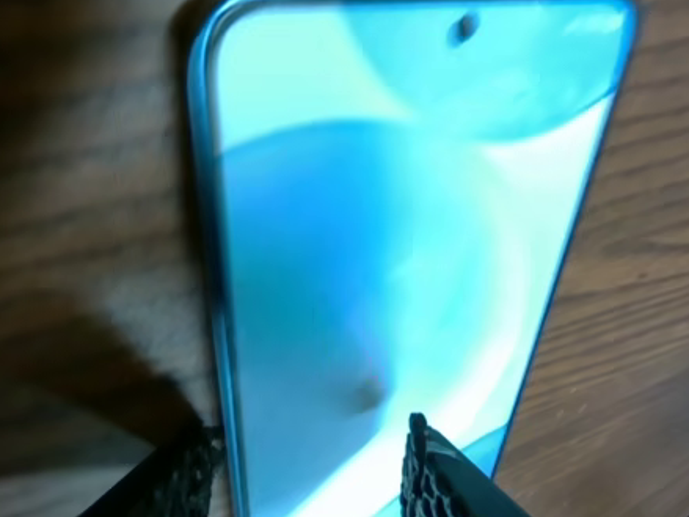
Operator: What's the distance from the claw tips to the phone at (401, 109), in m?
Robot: 0.062 m
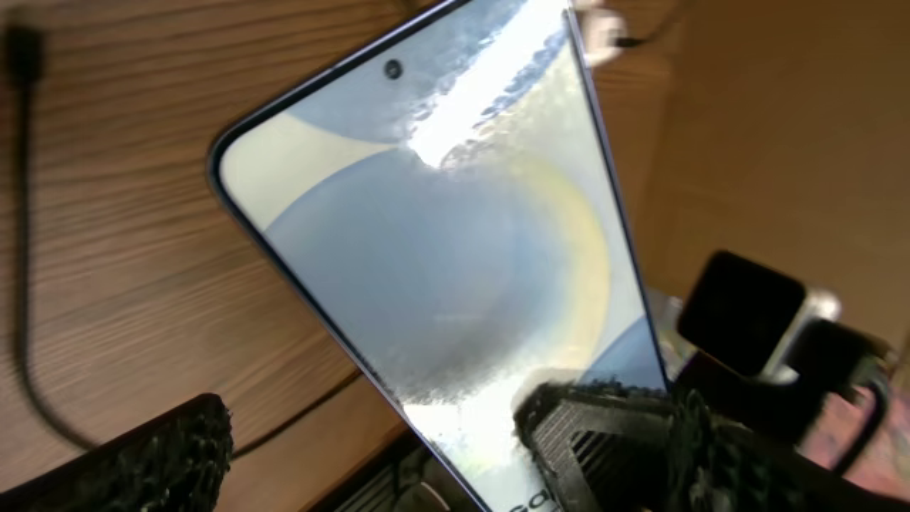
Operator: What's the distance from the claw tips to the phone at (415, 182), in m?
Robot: 0.050 m
